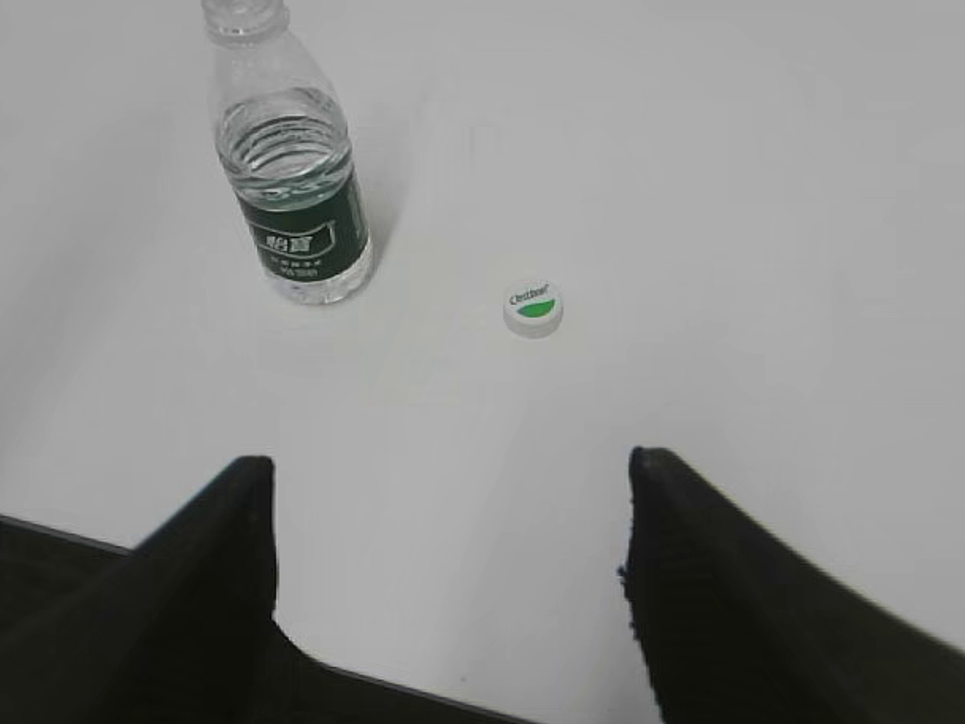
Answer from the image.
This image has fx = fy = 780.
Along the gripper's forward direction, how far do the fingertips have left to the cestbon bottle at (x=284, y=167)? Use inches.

9.6 inches more.

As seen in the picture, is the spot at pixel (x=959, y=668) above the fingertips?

No.

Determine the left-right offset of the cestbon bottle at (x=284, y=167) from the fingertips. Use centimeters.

My estimate is 6.8 centimeters to the left.

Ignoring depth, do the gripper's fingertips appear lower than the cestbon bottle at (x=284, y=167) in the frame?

Yes.

